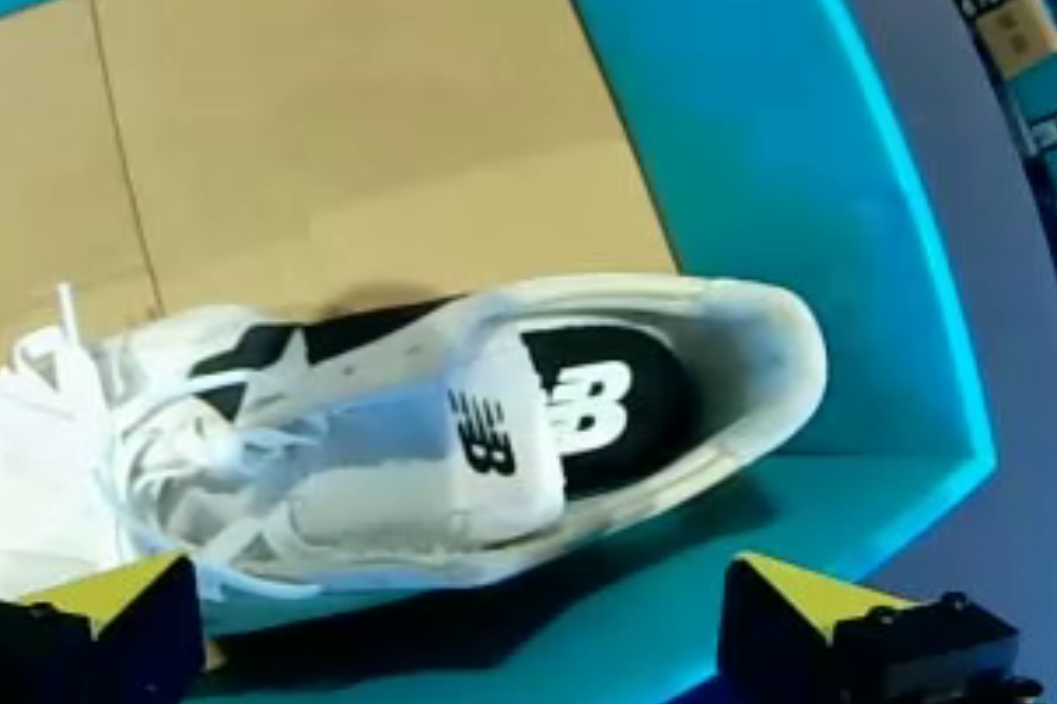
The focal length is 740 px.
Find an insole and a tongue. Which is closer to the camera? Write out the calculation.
Insole: pixel (621, 397), depth ~ 25.1 cm
Tongue: pixel (442, 460), depth ~ 17.9 cm
Compare the depths: 17.9 < 25.1
Closer: tongue
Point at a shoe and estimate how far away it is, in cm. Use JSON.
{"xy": [358, 460], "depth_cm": 18.0}
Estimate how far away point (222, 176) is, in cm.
27.7
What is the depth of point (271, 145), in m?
0.283
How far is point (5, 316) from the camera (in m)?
0.247
